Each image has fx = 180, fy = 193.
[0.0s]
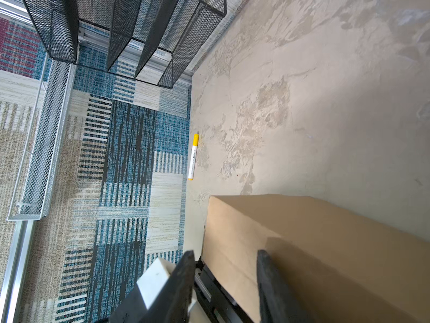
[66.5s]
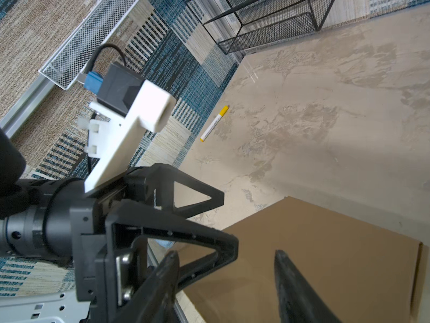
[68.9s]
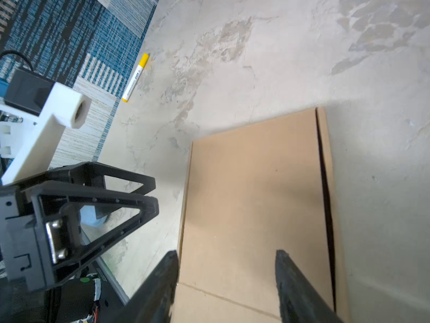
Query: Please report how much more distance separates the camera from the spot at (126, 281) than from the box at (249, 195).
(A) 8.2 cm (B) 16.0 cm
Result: B
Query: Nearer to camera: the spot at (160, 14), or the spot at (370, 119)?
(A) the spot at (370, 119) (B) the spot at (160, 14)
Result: A
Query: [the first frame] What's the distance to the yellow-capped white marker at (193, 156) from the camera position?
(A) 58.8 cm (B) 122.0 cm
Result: A
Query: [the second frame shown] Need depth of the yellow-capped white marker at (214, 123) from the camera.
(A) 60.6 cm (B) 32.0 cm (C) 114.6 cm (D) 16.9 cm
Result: A
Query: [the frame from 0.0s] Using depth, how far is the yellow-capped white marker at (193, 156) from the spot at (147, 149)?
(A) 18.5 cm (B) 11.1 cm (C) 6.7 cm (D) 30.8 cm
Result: A
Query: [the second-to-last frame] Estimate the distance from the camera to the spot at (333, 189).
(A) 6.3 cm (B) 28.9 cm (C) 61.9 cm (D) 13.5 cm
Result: B
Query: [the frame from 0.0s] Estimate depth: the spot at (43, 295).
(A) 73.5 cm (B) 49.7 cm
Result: B
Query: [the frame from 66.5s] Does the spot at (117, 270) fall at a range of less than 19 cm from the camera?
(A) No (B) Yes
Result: B
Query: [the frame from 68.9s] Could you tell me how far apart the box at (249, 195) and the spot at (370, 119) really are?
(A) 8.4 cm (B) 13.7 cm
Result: B
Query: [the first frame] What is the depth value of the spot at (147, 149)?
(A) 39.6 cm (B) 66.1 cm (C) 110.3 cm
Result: B
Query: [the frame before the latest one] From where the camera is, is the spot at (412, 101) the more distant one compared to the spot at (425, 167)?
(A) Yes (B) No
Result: A
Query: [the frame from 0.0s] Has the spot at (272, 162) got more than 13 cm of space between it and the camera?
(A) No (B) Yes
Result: B
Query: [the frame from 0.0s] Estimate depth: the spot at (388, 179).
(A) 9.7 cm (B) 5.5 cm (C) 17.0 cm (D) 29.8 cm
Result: C
